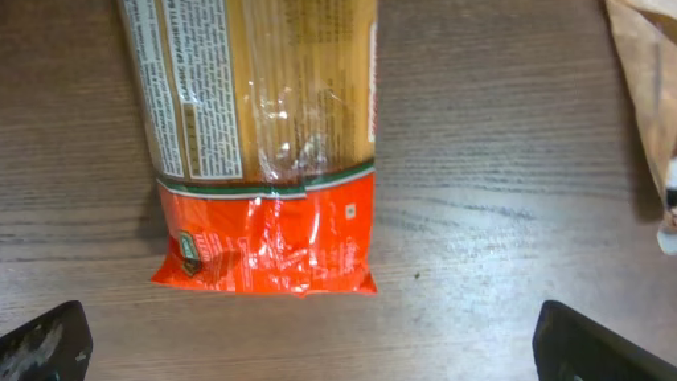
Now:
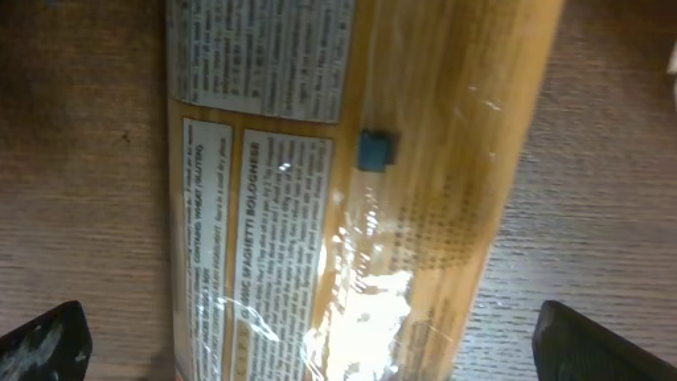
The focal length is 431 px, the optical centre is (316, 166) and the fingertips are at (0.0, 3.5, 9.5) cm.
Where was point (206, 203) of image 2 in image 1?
[141, 6]
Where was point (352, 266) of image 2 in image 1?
[256, 42]
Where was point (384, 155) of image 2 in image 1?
out of view
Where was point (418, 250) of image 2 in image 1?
[306, 26]
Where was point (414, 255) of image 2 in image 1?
[304, 31]
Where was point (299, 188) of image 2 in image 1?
out of view
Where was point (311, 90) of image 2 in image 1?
out of view
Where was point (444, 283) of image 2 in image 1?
[336, 55]
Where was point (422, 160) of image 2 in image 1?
out of view
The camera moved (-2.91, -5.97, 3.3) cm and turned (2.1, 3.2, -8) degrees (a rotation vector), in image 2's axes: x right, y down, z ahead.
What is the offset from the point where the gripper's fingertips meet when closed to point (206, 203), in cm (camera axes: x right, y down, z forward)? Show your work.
Match in image 1: (141, 6)
Lens distortion: small
Without the rotation = (141, 6) rotated by (-2.1, -3.2, 8) degrees = (138, -4)
Shift in y = -4 - 203 = -207 px
Pixels from centre = -4 - 166 = -170 px
Depth = (focal length × move down - pixels from centre × move ahead) / shift = (431 × (-5.97) - (-170) × 3.3) / (-207) = (-2573.07 - (-561)) / (-207) = -2012.07 / (-207) = 9.7 cm
Right of the camera = (x - centre x) × depth / focal length = (206 - 316) × 9.7 / 431 = -2.5 cm
Down from the camera = (y - centre y) × depth / focal length = (203 - 166) × 9.7 / 431 = 0.8 cm
Offset = (right, down, depth) - fingertips = (-2.5, 0.8, 9.7) - (0.0, 3.5, 9.5) = (-2.5, -2.7, 0.2) cm
Between the fingers? no
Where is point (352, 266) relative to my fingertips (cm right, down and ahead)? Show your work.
Match in image 1: (256, 42)
Lens distortion: small
Without the rotation = (256, 42) rotated by (-2.1, -3.2, 8) degrees = (249, 49)
Shift in y = 49 - 266 = -217 px
Pixels from centre = 49 - 166 = -117 px
Depth = (focal length × move down - pixels from centre × move ahead) / shift = (431 × (-5.97) - (-117) × 3.3) / (-217) = (-2573.07 - (-386.1)) / (-217) = -2186.97 / (-217) = 10.1 cm
Right of the camera = (x - centre x) × depth / focal length = (352 - 316) × 10.1 / 431 = 0.8 cm
Down from the camera = (y - centre y) × depth / focal length = (266 - 166) × 10.1 / 431 = 2.3 cm
Offset = (right, down, depth) - fingertips = (0.8, 2.3, 10.1) - (0.0, 3.5, 9.5) = (0.8, -1.2, 0.6) cm
Between the fingers? maybe
